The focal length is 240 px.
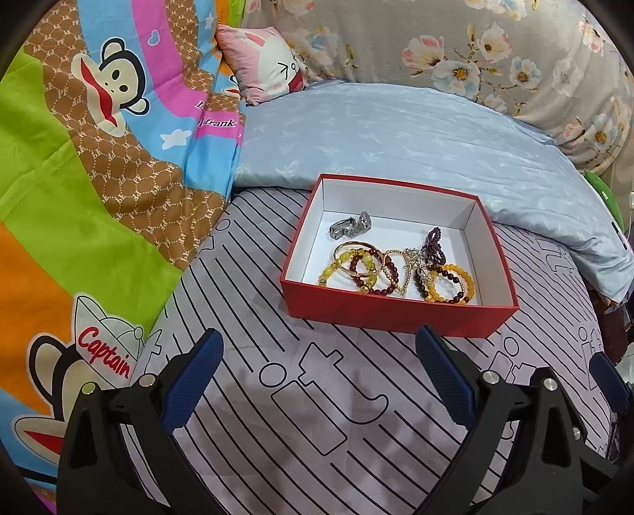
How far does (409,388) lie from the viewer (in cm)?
19.2

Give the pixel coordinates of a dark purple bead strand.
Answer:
(434, 248)

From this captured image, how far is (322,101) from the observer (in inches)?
26.59

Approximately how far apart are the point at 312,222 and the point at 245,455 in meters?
0.268

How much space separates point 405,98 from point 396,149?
52.7 centimetres

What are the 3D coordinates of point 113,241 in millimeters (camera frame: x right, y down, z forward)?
(-248, -19, 219)

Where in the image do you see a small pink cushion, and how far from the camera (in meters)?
(262, 63), 0.618 meters

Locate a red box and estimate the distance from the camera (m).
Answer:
(396, 315), 0.204 m

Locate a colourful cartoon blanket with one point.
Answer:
(79, 178)

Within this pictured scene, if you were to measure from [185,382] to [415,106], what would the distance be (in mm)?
908

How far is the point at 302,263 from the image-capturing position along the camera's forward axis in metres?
0.276

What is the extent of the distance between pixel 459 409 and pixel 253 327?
0.214 metres

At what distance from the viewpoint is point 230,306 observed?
257 mm

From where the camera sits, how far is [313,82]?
0.871 metres

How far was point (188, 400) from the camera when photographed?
7.0 centimetres

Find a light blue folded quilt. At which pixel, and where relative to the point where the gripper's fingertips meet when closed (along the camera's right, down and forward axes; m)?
(396, 135), offset (0.180, -0.310, 0.349)

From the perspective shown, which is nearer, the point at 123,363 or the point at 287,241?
the point at 123,363

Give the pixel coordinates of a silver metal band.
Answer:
[349,227]

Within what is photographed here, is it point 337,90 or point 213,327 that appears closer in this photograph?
point 213,327

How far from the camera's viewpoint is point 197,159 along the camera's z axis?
384 mm

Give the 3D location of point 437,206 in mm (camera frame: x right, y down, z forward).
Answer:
(171, -72, 310)

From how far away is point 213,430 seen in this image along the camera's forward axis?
16.8cm
